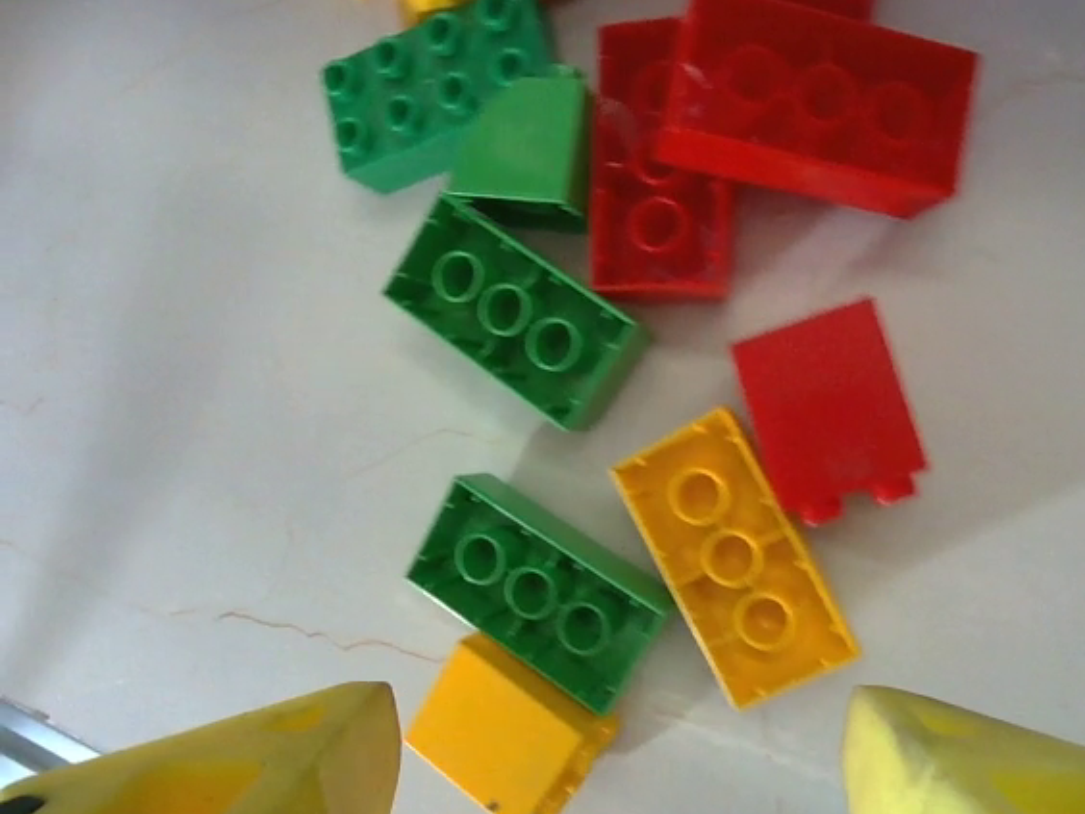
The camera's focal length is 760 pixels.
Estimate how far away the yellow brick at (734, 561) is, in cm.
17.2
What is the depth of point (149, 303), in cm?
25.0
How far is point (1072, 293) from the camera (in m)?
0.172
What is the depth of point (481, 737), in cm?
18.2
